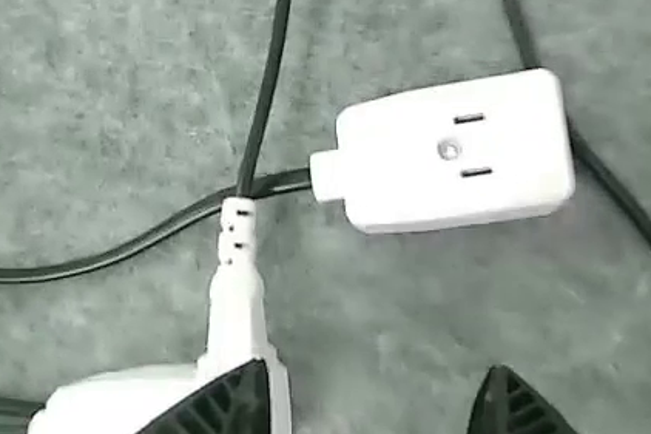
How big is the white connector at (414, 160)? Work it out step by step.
Actual span: about 5.7 cm
Opposite edges: (313, 175), (566, 138)
Span in the image = sqrt((566 - 313)^2 + (175 - 138)^2) = 256 px
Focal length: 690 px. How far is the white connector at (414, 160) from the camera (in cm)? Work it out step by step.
Distance = focal length * actual span / span in the image = 690 * 5.7 / 256 = 15.4 cm
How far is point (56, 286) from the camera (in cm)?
18.1
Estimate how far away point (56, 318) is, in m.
0.180
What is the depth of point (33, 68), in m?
0.189
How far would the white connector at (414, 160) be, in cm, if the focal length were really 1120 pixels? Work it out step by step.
Distance = focal length * actual span / span in the image = 1120 * 5.7 / 256 = 24.9 cm
